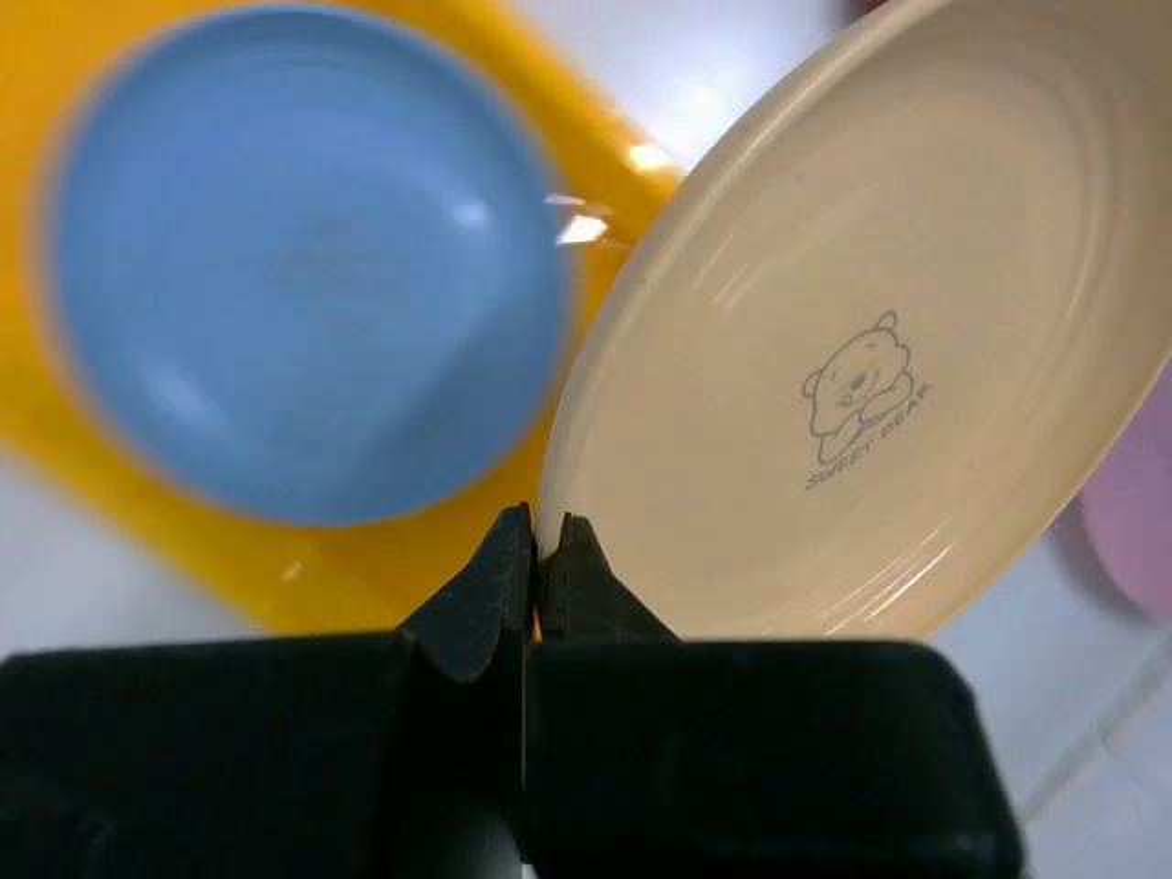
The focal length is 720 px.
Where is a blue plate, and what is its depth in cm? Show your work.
Position in the image: (306, 264)
Endpoints: (58, 306), (556, 223)
Span in the image = √((556 − 58)² + (306 − 223)²) = 505 px
True span ≈ 19.4 cm
Distance from the camera = focal length × true span / span in the image = 720 × 19.4 / 505 = 27.7 cm
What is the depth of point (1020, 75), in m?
0.144
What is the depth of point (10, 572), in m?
0.319
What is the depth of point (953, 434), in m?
0.202
